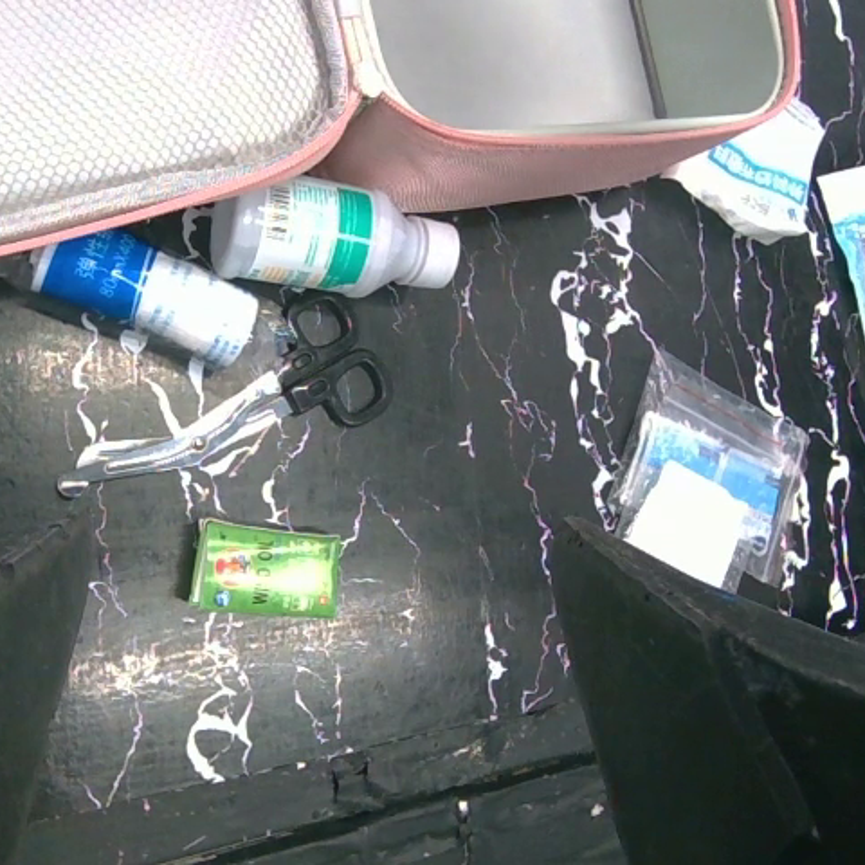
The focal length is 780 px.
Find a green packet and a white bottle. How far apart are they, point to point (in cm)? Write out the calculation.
Green packet: at (267, 568), depth ≈ 30.6 cm
White bottle: at (309, 233), depth ≈ 29.8 cm
Gap across the image ≈ 13.0 cm
Depth gap = 30.6 - 29.8 = 0.8 cm
Total distance = √(gap across the image² + depth gap²) = √(13.0² + 0.8²) = 13.0 cm
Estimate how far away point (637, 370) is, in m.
0.412
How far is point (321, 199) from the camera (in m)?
0.299
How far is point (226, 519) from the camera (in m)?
0.323
